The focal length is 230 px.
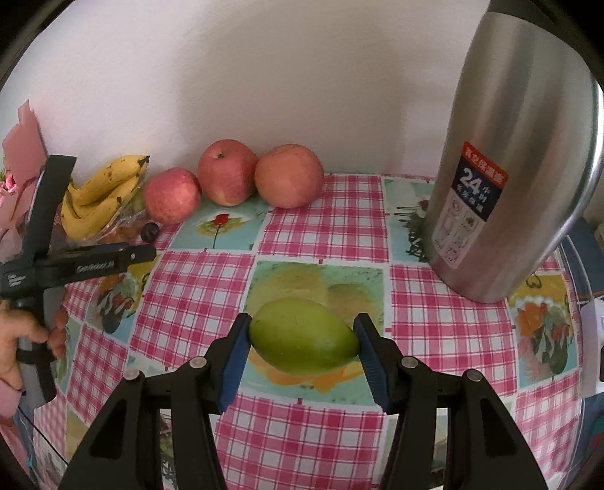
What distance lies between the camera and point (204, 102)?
210mm

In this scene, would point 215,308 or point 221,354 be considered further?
point 215,308

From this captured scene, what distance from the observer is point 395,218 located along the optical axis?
22.0 cm

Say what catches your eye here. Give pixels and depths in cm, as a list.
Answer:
- green mango (302, 337): 9.4 cm
- checked bench (321, 226): 22.6 cm

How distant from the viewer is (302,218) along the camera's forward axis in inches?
9.32

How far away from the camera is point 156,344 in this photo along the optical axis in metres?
0.179

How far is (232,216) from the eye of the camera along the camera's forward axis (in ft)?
0.849

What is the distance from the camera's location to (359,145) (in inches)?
9.42

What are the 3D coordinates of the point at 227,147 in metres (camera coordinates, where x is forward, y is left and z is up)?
(0.228, 0.083, 0.125)

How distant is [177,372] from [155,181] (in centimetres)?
25.2

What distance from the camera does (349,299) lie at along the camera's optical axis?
0.587ft

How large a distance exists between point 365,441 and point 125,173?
38.0 centimetres

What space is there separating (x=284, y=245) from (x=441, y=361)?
171mm

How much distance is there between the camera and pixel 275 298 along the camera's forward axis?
188 mm

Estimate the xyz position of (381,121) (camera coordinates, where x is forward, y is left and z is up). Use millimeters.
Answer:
(210, -87, 150)

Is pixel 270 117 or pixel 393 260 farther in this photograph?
pixel 270 117

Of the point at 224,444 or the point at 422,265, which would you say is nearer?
the point at 224,444

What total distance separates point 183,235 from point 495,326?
0.340 m
